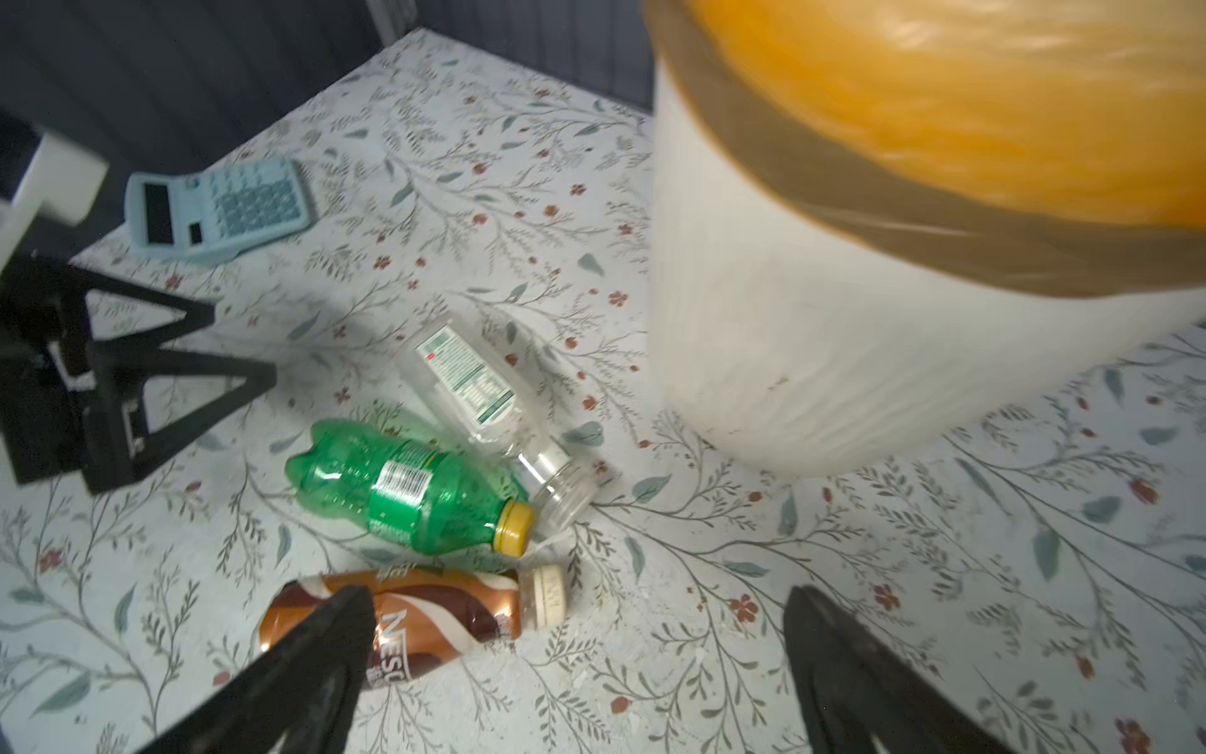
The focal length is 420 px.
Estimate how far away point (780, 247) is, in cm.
14.6
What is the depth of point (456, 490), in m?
0.257
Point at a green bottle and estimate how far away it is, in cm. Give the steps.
Pixel: (396, 485)
Opposite edges: (303, 453), (528, 537)
Span in the image = sqrt((528 - 303)^2 + (537 - 453)^2) = 240 px
True span: about 15.1 cm
Depth = focal length * true span / span in the image = 420 * 15.1 / 240 = 26.4 cm
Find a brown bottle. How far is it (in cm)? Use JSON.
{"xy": [441, 611], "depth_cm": 23.2}
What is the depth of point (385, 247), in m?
0.425
